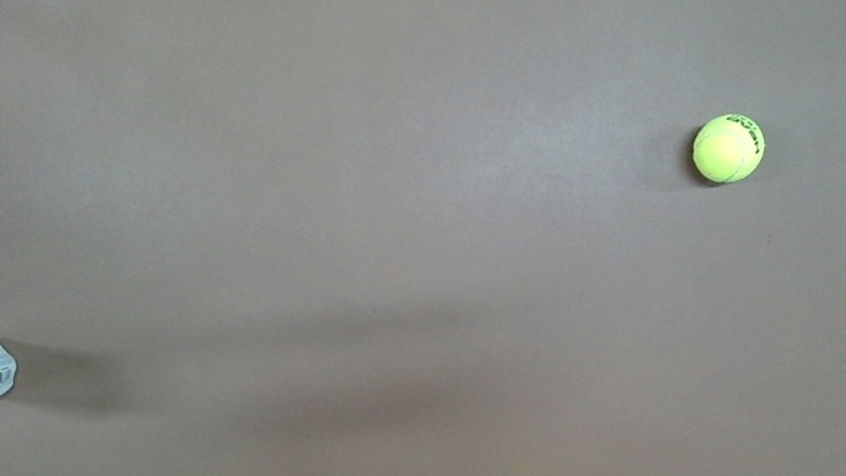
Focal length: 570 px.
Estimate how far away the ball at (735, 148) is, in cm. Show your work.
True span ≈ 6.7 cm
Opposite edges: (693, 148), (764, 148)
Span in the image = 764 - 693 = 71 px
Depth = focal length * true span / span in the image = 570 * 6.7 / 71 = 53.8 cm
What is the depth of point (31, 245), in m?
0.648
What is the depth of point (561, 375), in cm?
66.2
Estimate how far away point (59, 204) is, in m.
0.639
